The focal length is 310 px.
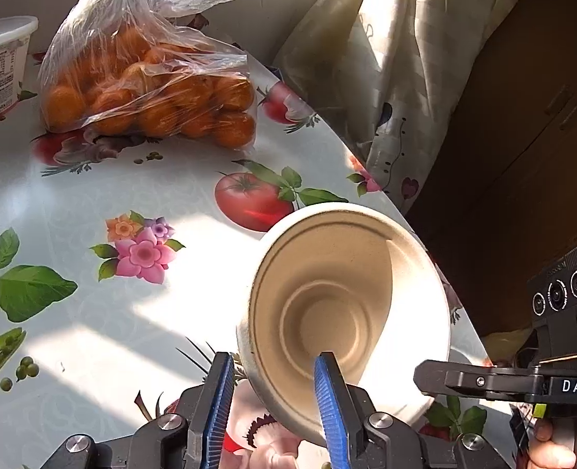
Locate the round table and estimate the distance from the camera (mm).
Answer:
(81, 328), 134 mm

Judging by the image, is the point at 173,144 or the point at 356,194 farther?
the point at 356,194

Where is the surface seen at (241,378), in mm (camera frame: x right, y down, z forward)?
(-26, 79, 158)

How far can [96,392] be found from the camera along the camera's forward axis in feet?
0.387

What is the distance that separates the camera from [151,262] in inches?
7.04

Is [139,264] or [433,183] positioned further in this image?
[433,183]

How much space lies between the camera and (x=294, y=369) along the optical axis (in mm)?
156

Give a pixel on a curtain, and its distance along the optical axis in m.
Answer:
(381,68), 0.443 m

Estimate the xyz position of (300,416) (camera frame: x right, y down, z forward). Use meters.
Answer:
(0.006, 0.080, 0.121)

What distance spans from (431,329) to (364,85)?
452 millimetres

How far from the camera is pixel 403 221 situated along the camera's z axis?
302mm

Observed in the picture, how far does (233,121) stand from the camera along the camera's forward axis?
268 millimetres

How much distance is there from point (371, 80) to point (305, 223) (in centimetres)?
42.1

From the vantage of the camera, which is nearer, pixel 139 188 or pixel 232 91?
pixel 139 188

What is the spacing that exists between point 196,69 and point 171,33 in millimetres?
55

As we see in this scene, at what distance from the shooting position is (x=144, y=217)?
0.197 meters

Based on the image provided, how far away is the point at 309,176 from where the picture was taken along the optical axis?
31.1 cm

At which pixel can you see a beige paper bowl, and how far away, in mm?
(340,313), 189 mm

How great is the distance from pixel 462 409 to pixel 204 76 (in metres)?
0.365

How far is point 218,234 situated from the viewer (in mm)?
216
